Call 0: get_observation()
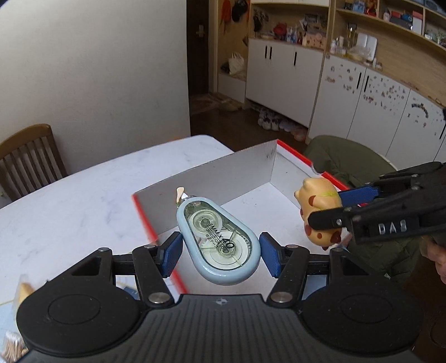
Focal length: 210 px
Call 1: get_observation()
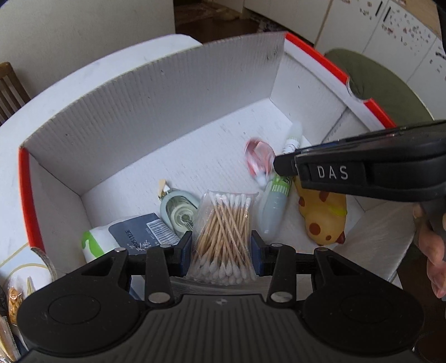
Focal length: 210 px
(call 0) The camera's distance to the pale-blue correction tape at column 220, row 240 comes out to 145 millimetres.
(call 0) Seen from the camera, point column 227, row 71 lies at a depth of 2564 millimetres.
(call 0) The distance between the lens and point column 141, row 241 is 324 millimetres.
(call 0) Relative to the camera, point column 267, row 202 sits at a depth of 396 millimetres.
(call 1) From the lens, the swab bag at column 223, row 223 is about 145 millimetres away.
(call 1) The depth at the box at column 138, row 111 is 161 millimetres.
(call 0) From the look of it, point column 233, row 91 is 2580 millimetres from the camera.
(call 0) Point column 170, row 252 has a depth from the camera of 111 millimetres.
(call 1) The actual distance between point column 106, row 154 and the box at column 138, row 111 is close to 53 millimetres.
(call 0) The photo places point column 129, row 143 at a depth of 1155 millimetres.
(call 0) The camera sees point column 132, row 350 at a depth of 36 millimetres.
